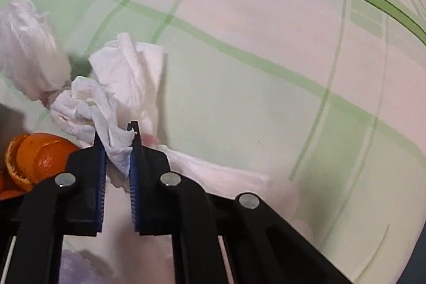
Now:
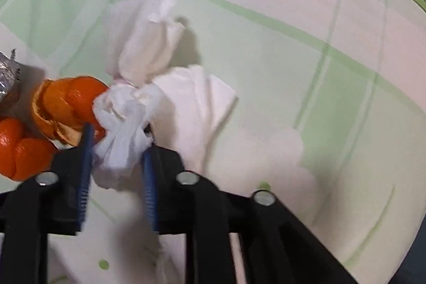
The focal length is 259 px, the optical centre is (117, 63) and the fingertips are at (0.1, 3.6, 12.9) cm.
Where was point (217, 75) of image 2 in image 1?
[213, 125]
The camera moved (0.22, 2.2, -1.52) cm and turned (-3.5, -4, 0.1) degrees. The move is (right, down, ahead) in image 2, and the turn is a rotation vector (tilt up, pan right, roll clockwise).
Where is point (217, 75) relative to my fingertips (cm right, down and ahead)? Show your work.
Same point in image 1: (213, 125)
Lens distortion: too large to triangulate
Depth by eye ~ 16.3 cm
Right of the camera ~ 6.7 cm
Down from the camera ~ 0.8 cm
From the fingertips = (right, down, depth) - fingertips = (6.7, 0.8, 16.3) - (0.1, 3.6, 12.9) = (6.6, -2.8, 3.4) cm
Between the fingers? no
